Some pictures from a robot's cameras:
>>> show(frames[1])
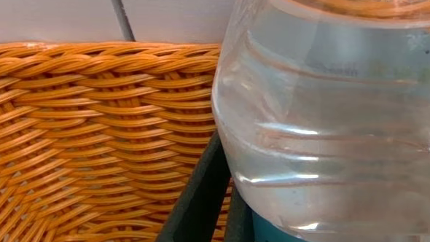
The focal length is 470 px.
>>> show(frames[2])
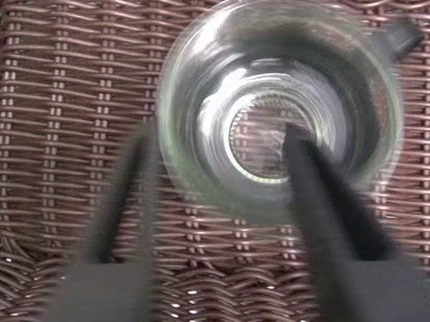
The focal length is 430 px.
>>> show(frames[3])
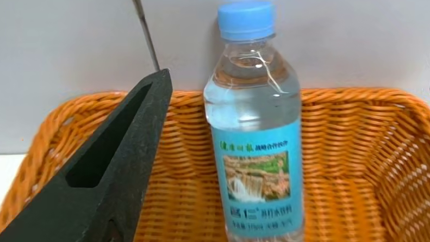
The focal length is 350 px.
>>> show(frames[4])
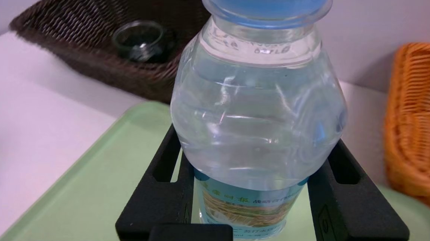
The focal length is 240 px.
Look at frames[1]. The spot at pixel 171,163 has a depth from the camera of 21.9cm.
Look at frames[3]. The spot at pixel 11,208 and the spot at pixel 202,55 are 15.9cm apart.
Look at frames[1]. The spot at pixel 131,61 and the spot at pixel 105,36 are 2.5cm apart.
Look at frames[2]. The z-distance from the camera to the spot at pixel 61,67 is 18.5cm.
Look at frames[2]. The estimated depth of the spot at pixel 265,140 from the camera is 17.9cm.
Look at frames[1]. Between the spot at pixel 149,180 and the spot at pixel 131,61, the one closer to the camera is the spot at pixel 131,61.
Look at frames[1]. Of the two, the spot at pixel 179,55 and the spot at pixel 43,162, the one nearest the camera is the spot at pixel 179,55.
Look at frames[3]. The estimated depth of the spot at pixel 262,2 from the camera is 23.0cm.
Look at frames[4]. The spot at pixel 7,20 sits 55.7cm from the camera.
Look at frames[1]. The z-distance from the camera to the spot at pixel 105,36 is 20.8cm.
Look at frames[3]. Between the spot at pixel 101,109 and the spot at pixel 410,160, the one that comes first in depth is the spot at pixel 410,160.
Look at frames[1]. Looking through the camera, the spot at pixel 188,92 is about 19.6cm away.
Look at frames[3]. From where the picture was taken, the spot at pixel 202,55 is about 27.4cm away.
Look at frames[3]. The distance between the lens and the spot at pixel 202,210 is 31.4cm.
